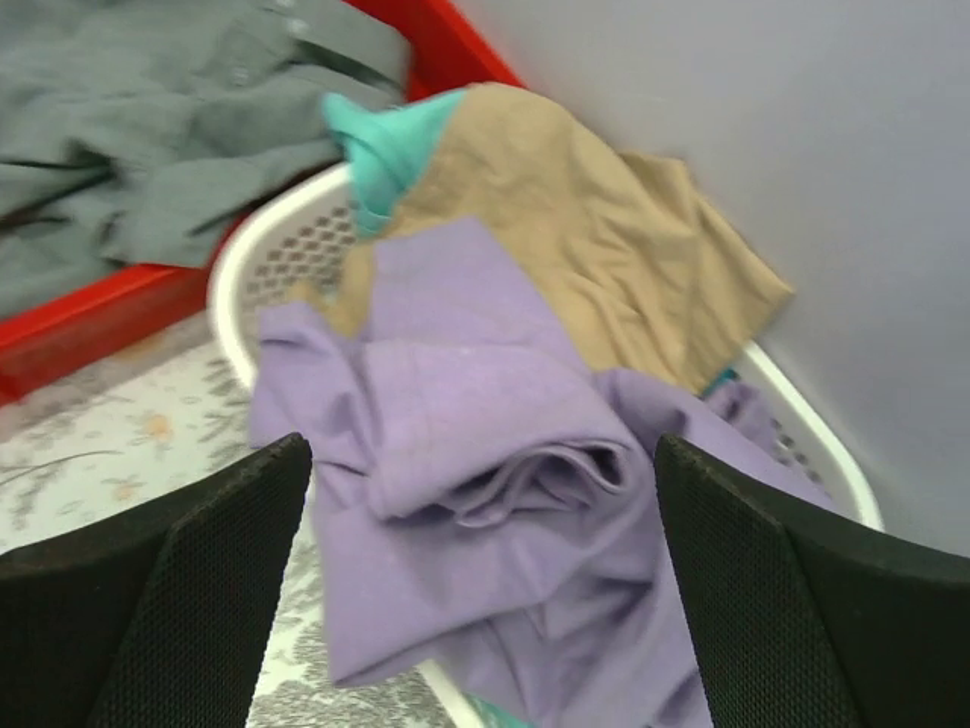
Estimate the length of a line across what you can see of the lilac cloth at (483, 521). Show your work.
Real span ≈ 16.6 cm
Endpoints: (356, 685), (599, 374)
Span in pixels = √((599 - 356)² + (685 - 374)²) = 395 px
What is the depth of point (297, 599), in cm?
33.3
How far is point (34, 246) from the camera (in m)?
0.348
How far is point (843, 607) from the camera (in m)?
0.070
